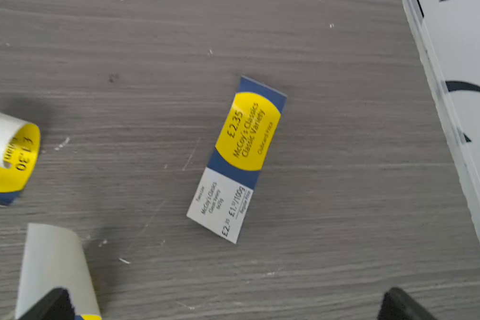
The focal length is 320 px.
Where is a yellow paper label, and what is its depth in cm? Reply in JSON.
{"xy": [253, 119], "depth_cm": 25.6}
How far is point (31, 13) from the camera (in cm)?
26.5
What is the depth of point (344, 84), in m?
0.292
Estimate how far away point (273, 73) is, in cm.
28.2
